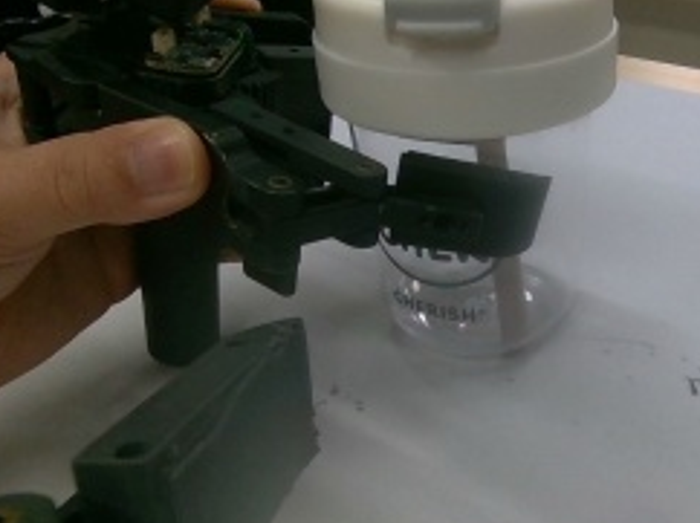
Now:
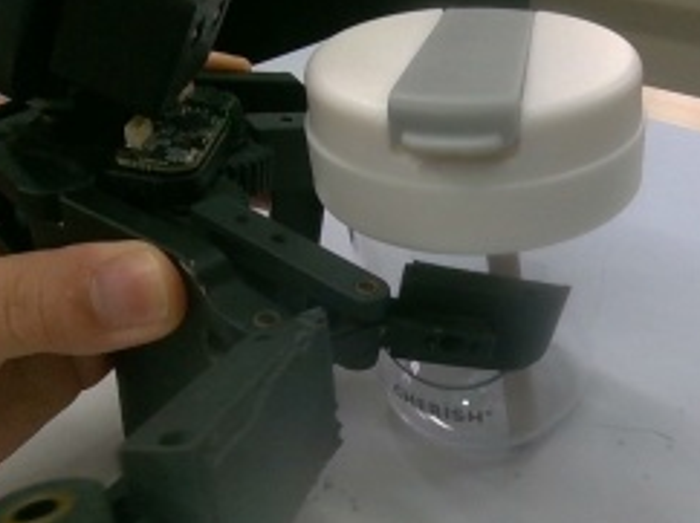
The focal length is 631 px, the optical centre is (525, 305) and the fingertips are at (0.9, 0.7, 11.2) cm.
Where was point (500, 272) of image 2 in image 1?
[488, 162]
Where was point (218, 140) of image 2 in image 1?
[234, 55]
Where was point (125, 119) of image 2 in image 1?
[152, 29]
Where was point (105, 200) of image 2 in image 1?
[137, 88]
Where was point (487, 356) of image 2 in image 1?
[475, 233]
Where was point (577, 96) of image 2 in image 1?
out of view
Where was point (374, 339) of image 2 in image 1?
[374, 215]
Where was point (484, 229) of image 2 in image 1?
[471, 112]
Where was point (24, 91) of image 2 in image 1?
out of view
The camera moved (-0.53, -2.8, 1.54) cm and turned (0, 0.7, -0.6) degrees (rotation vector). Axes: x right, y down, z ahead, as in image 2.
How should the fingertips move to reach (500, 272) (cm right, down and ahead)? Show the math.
Same point in image 1: (488, 162)
Lens distortion: small
Corrected for the turn = (488, 162) rotated by (0, -0.7, 0.6) degrees = (482, 161)
Parallax in y = 161 - 272 = -111 px
Pixels from centre = 161 - 305 = -144 px
Depth = (focal length · move down - pixels from centre · move ahead) / parallax = (631 · (-2.8) - (-144) · 1.54) / (-111) = (-1766.8 - (-221.76)) / (-111) = -1545.04 / (-111) = 13.9 cm
Right of the camera = (x - centre x) · depth / focal length = (500 - 525) · 13.9 / 631 = -0.6 cm
Down from the camera = (y - centre y) · depth / focal length = (272 - 305) · 13.9 / 631 = -0.7 cm
From the fingertips = (right, down, depth) - fingertips = (-0.6, -0.7, 13.9) - (0.9, 0.7, 11.2) = (-1.5, -1.4, 2.7) cm
If I closed now, would that point be between the fingertips? no
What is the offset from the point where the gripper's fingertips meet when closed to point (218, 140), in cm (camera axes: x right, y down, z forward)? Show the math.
Same point in image 1: (234, 55)
Lens distortion: small
Corrected for the turn = (234, 55) rotated by (0, -0.7, 0.6) degrees = (227, 50)
Parallax in y = 50 - 140 = -90 px
Pixels from centre = 50 - 305 = -255 px
Depth = (focal length · move down - pixels from centre · move ahead) / parallax = (631 · (-2.8) - (-255) · 1.54) / (-90) = (-1766.8 - (-392.7)) / (-90) = -1374.1 / (-90) = 15.3 cm
Right of the camera = (x - centre x) · depth / focal length = (218 - 525) · 15.3 / 631 = -7.4 cm
Down from the camera = (y - centre y) · depth / focal length = (140 - 305) · 15.3 / 631 = -4.0 cm
From the fingertips = (right, down, depth) - fingertips = (-7.4, -4.0, 15.3) - (0.9, 0.7, 11.2) = (-8.3, -4.7, 4.1) cm
If I closed now, would that point be between the fingertips? no
